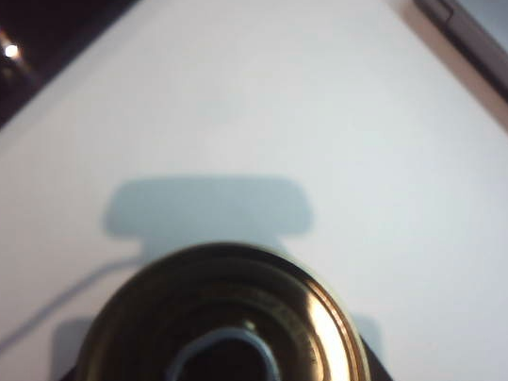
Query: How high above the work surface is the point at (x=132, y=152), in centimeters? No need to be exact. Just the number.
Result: 0
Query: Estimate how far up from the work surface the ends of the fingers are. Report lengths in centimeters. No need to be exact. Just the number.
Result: 8
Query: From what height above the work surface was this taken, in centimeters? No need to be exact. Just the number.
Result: 18
